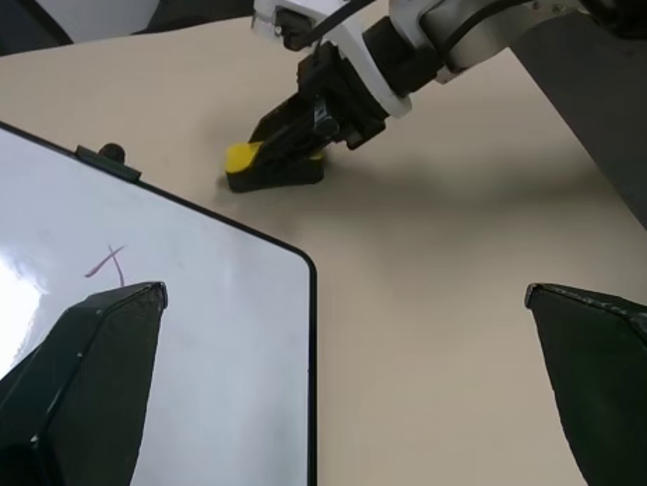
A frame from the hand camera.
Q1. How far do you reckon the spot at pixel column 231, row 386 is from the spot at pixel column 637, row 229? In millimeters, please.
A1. roughly 263 millimeters

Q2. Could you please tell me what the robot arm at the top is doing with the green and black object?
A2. The object is actually yellow and black, and the robot arm's gripper is at it on the table.

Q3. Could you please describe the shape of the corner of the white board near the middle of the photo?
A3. A rounded corner

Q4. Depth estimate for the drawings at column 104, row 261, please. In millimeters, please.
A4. roughly 237 millimeters

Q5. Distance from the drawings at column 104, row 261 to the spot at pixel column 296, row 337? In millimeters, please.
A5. roughly 100 millimeters

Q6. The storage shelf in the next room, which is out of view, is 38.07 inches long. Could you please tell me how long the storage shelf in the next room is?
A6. The storage shelf in the next room is 38.07 inches long.

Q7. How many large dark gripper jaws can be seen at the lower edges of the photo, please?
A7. There are two large dark gripper jaws.

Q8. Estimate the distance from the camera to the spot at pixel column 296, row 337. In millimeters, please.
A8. roughly 279 millimeters

